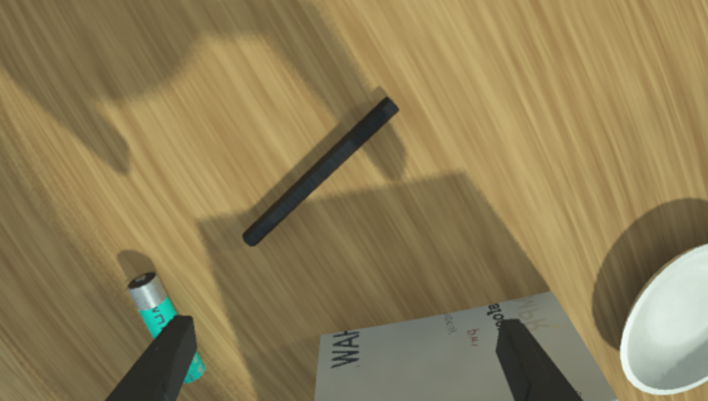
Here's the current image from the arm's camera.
<question>closest to cam between the bowl at (x=692, y=317) and the box at (x=455, y=377)? Return JSON.</question>
<answer>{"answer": "box"}</answer>
<question>Estimate how far the bowl at (x=692, y=317) lies from the spot at pixel (x=212, y=348) in the physical scene. I need it in meters. Roughly is fine. Return JSON.</question>
<answer>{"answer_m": 0.23}</answer>
<question>distance from camera to the battery at (x=158, y=312) (meters)? Roughly is fine. Return JSON.</question>
<answer>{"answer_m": 0.21}</answer>
<question>How far away does the spot at pixel (x=512, y=229) sit from the point where this was shot (meters)? Roughly is fine. Return JSON.</question>
<answer>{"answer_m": 0.21}</answer>
<question>Distance of the battery at (x=158, y=312) relative to the spot at pixel (x=698, y=269) (meters)? Roughly is fine. Return JSON.</question>
<answer>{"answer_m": 0.24}</answer>
<question>Is the spot at pixel (x=561, y=18) nearer to the camera than the spot at pixel (x=249, y=385), or the other way round? Return JSON.</question>
<answer>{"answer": "spot at pixel (x=561, y=18)"}</answer>
<question>Looking at this photo, what's the depth of the spot at pixel (x=53, y=346) (meters)? Roughly is fine. Return JSON.</question>
<answer>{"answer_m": 0.23}</answer>
<question>Distance of the spot at pixel (x=212, y=348) from the lens (meters)? Roughly is fine. Return JSON.</question>
<answer>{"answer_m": 0.23}</answer>
